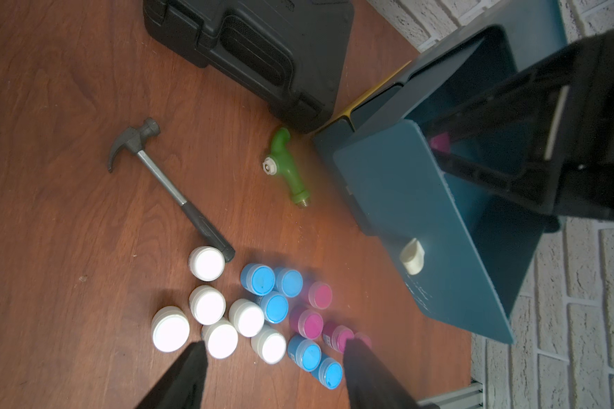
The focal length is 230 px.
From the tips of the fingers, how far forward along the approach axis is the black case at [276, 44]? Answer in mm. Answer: 262 mm
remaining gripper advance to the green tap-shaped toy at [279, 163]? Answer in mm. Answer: 247 mm
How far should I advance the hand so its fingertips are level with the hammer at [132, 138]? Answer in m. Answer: 0.180 m
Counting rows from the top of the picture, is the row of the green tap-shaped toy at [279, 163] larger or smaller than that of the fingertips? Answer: Smaller
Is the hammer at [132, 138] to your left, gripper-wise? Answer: Yes
